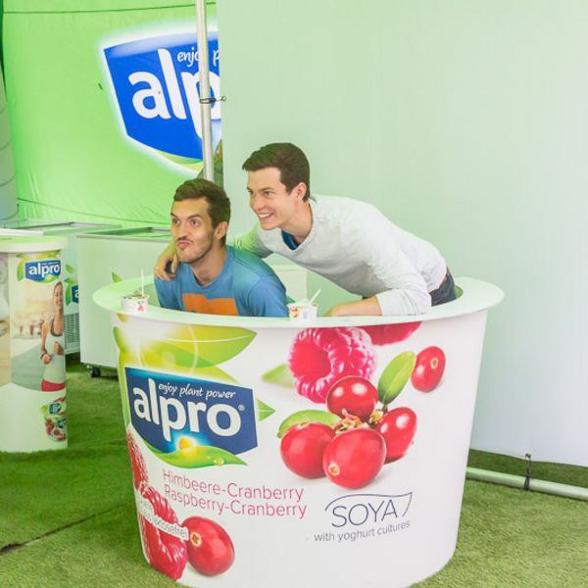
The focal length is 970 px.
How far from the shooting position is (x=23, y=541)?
8.66 ft

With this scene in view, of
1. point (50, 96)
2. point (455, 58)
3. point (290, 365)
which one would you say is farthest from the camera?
point (50, 96)

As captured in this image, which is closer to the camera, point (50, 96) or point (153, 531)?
point (153, 531)

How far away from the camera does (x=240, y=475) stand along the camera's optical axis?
6.93 ft

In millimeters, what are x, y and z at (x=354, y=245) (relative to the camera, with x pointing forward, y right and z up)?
(2293, 142, 115)

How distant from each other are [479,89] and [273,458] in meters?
1.33

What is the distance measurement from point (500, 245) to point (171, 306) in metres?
1.02

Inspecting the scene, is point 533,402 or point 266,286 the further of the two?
point 533,402

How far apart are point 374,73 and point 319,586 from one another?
5.09 ft

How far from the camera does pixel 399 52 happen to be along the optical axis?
9.55ft

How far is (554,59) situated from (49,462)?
82.6 inches

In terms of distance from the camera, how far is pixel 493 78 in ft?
9.18

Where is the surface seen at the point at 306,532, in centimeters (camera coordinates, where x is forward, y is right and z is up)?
(213, 3, -52)

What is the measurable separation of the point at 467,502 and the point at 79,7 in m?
3.38

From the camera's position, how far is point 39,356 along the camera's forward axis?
341 cm

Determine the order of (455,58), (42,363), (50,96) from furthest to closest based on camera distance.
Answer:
(50,96)
(42,363)
(455,58)

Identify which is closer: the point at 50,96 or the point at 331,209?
the point at 331,209

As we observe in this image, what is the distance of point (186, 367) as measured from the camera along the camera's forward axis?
6.90 ft

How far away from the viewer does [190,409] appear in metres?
2.13

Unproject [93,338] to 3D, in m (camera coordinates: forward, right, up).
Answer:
(4.33, -0.89, -0.20)

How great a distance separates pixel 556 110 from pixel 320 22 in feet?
2.58

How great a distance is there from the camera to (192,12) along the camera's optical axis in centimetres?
447

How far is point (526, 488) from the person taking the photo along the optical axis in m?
2.95
